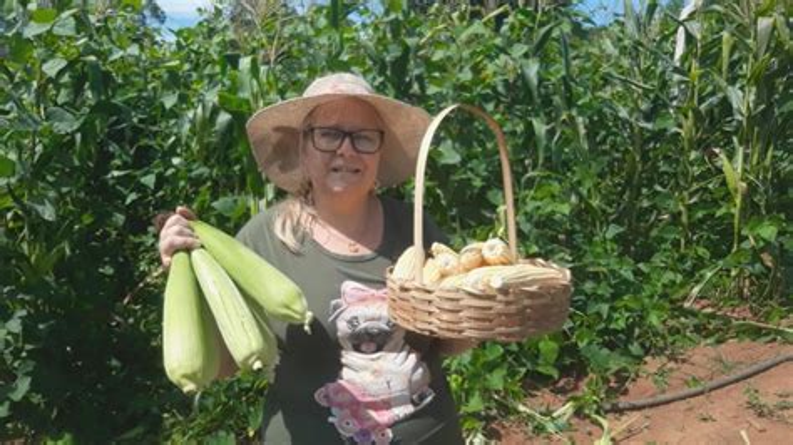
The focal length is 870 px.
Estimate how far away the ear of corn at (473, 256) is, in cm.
216.6
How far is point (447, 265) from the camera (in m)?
2.150
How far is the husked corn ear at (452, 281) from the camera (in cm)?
202.3
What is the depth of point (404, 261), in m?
2.064
